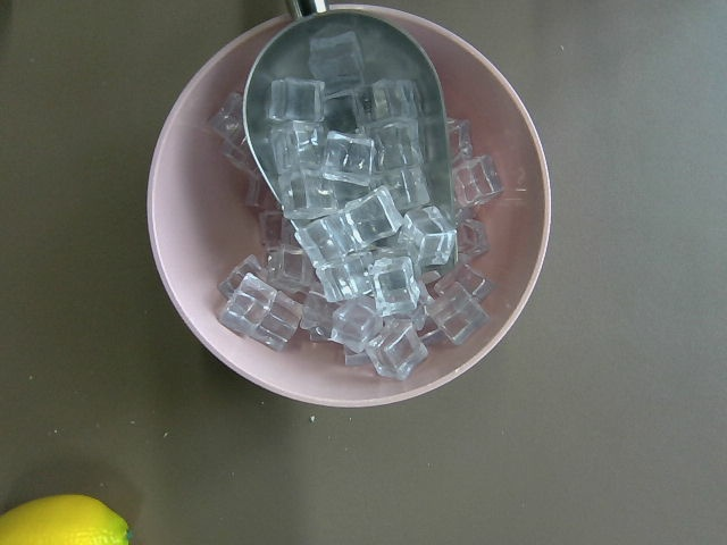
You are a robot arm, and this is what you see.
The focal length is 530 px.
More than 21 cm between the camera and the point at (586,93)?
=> Yes
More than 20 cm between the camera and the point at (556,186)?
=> Yes
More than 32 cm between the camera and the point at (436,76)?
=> No
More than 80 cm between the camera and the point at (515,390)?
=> No
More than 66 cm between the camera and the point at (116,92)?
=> No
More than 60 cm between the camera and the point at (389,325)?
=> No
